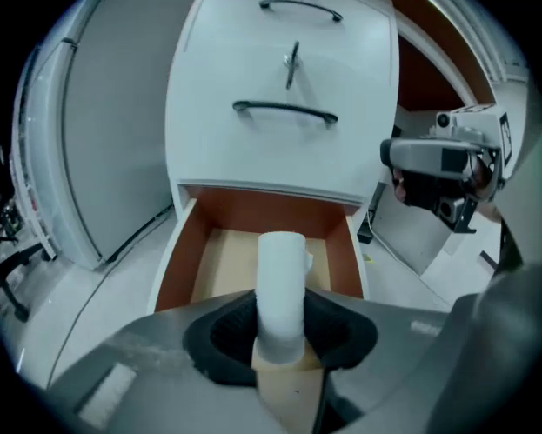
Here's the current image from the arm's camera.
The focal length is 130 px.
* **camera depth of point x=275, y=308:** 77 millimetres
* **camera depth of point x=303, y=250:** 94 millimetres
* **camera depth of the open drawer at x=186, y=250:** 189 millimetres
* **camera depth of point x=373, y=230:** 542 millimetres
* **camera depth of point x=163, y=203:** 611 millimetres
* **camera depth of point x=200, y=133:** 148 millimetres
